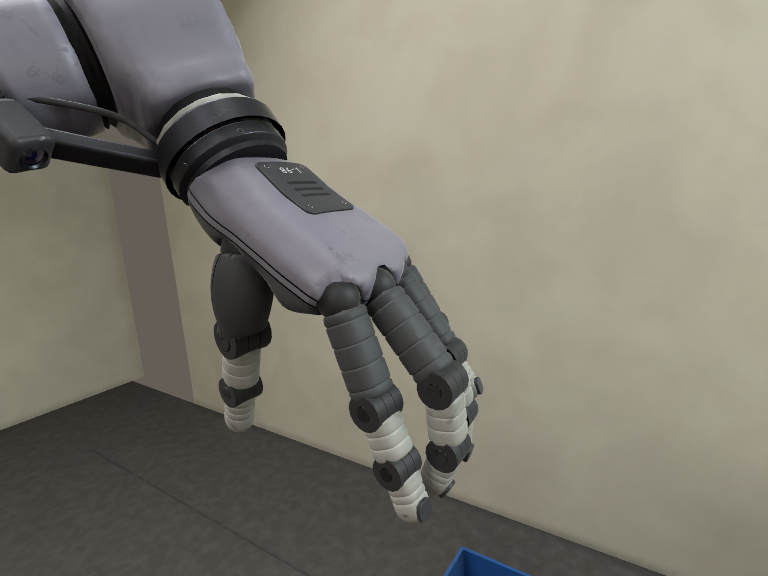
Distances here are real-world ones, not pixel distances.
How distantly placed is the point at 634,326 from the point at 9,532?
2469 millimetres

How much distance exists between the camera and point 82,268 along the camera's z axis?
2952mm

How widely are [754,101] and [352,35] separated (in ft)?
4.196

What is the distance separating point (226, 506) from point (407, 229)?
138.3cm

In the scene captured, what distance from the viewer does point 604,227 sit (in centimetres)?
135.9

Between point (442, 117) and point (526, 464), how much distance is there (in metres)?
1.287

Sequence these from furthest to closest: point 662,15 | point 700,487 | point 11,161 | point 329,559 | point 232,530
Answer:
point 232,530
point 329,559
point 700,487
point 662,15
point 11,161

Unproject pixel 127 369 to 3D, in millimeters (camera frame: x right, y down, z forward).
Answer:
(-1841, 585, 3247)

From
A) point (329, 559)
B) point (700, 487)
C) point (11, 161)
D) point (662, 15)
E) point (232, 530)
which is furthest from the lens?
point (232, 530)

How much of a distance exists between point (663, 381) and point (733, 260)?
39.7 cm

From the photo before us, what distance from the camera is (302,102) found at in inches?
74.46

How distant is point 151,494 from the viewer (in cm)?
201.0

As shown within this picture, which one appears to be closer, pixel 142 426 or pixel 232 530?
pixel 232 530

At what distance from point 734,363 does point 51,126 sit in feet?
5.110

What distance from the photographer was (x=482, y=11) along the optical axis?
142.2 centimetres

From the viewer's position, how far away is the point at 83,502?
198.0 cm

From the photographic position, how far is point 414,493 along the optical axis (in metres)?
0.176

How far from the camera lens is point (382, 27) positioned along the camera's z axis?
162.1 cm

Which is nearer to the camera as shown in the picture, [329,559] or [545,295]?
[545,295]

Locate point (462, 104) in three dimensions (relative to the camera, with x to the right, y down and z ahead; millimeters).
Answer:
(264, -616, 1519)

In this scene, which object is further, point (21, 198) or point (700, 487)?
point (21, 198)

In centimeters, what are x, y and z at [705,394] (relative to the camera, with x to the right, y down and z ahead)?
(92.7, 30.7, 130.5)

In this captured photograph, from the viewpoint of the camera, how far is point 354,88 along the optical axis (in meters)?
1.738
